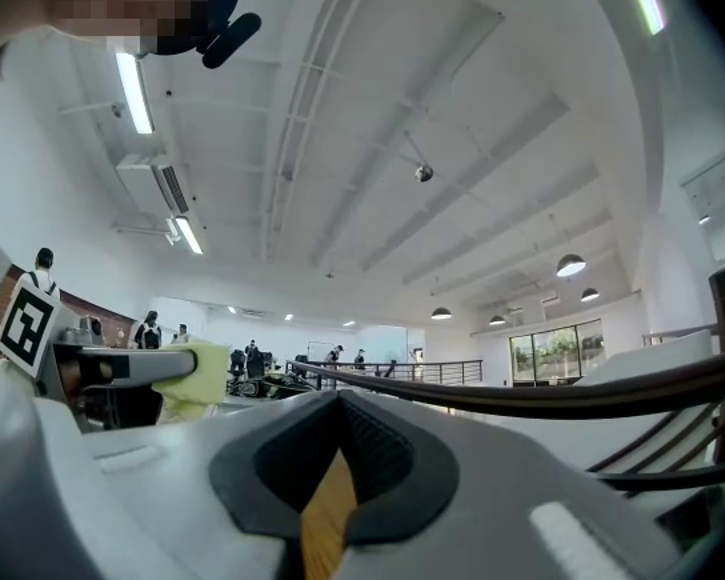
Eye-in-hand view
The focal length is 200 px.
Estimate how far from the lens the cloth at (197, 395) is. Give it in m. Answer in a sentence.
Looking through the camera, the cloth at (197, 395) is about 0.152 metres away.
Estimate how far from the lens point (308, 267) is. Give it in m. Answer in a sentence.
Looking through the camera, point (308, 267) is about 5.187 metres away.
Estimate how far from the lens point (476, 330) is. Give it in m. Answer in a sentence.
Looking through the camera, point (476, 330) is about 6.826 metres away.
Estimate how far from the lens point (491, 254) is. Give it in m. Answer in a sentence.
Looking through the camera, point (491, 254) is about 4.673 metres away.
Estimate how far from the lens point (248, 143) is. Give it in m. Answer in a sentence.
Looking through the camera, point (248, 143) is about 2.021 metres away.
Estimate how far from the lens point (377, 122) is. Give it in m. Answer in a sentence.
Looking through the camera, point (377, 122) is about 2.087 metres away.
